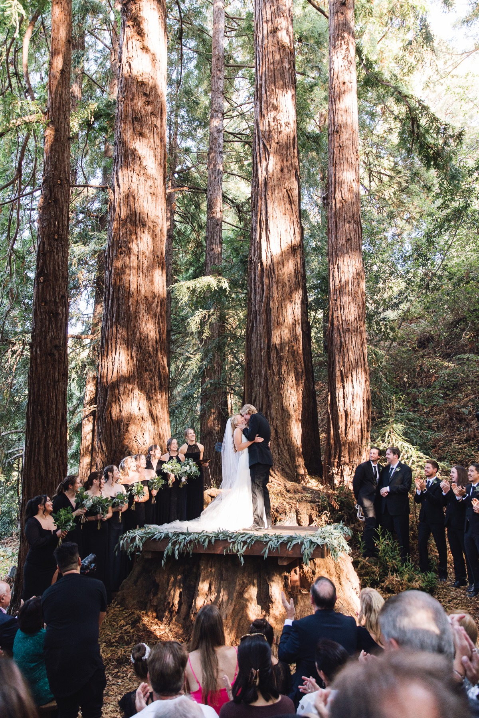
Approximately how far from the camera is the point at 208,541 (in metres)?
7.09

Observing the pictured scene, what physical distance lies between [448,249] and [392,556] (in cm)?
986

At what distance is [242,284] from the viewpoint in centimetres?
1605

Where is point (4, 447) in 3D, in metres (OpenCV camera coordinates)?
(-5.96, 2.25, 14.20)

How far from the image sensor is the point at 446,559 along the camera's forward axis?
916 cm

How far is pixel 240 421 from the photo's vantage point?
8.52 m

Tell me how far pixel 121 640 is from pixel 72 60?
1484 centimetres

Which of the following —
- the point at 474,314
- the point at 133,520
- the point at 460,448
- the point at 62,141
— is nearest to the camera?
the point at 133,520

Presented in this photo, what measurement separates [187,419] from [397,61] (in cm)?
1319

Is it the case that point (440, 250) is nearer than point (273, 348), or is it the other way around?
point (273, 348)

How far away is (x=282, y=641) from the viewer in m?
3.94

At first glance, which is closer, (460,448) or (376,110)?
(460,448)

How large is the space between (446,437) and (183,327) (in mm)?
8998

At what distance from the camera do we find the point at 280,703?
298 centimetres

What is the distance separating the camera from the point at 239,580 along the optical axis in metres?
6.99

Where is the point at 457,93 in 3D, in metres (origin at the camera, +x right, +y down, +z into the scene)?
(7.53, -9.17, 19.33)

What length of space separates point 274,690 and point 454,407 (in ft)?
41.8

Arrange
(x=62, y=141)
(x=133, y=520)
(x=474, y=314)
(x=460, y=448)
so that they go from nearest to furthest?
1. (x=133, y=520)
2. (x=62, y=141)
3. (x=460, y=448)
4. (x=474, y=314)

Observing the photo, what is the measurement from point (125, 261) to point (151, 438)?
9.44 feet

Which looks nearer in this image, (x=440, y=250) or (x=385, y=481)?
(x=385, y=481)

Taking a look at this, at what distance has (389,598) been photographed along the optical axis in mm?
2645

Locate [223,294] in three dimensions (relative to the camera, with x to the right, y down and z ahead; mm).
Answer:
(-445, -1765, 15398)

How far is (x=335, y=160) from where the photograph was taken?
12.1 m
